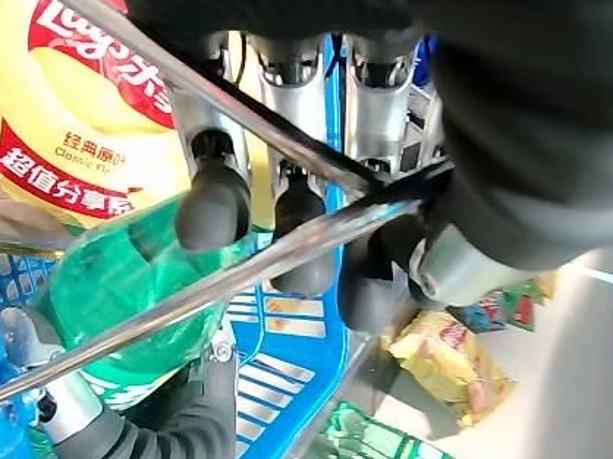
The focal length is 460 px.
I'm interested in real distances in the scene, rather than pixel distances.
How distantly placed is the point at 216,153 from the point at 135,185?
12.4cm

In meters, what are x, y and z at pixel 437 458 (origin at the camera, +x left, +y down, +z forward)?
(-0.183, 0.318, 0.604)

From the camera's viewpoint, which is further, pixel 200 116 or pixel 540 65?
pixel 200 116

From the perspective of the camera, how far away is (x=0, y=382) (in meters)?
0.169

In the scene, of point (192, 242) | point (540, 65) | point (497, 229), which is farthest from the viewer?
point (192, 242)

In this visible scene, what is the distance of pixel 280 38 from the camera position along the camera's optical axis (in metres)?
0.086

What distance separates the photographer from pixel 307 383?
44.5cm

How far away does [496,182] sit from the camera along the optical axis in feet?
0.220

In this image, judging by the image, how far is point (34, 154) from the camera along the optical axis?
0.222 m

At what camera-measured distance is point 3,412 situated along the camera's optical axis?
0.175 m

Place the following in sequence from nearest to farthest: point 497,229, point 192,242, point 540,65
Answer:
point 540,65
point 497,229
point 192,242

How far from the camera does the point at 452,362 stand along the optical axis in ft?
2.429

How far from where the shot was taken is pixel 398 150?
147mm

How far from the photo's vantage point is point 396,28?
79 mm

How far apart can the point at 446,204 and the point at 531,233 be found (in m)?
0.019

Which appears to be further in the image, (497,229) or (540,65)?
(497,229)

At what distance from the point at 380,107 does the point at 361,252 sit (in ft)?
0.136

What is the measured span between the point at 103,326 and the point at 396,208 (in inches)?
5.54

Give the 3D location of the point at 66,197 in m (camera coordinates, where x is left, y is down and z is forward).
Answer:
(0.119, -0.015, 0.232)

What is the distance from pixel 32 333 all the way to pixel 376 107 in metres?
0.152

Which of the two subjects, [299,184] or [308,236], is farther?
[299,184]

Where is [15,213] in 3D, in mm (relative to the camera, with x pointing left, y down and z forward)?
(150, -8, 240)
